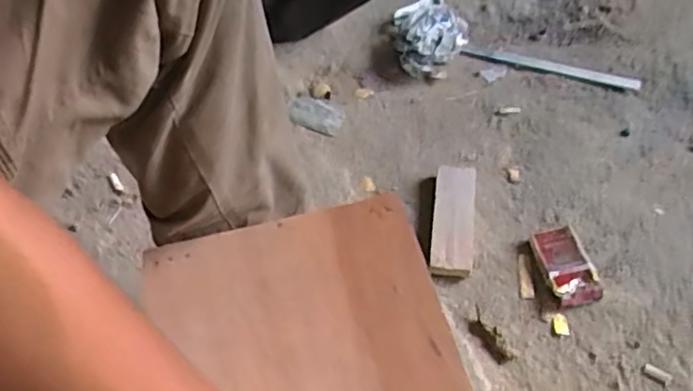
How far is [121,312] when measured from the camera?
11.40 inches

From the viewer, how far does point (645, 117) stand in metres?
0.933

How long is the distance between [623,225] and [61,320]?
71.7cm

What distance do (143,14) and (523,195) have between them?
621 mm

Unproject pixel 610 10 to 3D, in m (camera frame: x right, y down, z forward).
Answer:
(0.446, -0.311, 1.095)

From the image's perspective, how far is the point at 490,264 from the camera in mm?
788

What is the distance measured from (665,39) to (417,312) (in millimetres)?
784

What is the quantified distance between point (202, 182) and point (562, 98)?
0.650 m

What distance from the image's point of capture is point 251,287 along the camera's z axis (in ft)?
1.656

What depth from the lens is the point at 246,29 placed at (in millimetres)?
438

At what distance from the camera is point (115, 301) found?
0.288 m

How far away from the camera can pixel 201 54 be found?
420 millimetres

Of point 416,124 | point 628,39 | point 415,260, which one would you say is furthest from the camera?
point 628,39

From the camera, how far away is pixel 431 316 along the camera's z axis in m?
0.494

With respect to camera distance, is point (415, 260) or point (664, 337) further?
point (664, 337)

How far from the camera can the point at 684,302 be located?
2.474 feet

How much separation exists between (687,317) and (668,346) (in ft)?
0.152

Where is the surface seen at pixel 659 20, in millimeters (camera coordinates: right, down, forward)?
(515, -288, 1067)

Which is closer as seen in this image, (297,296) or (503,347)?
(297,296)

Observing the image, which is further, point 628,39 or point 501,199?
point 628,39

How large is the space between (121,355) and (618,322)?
1.993 ft

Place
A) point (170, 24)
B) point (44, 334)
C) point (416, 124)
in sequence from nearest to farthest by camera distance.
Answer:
1. point (44, 334)
2. point (170, 24)
3. point (416, 124)

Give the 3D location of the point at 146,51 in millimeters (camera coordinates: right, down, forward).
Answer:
(-113, -81, 365)
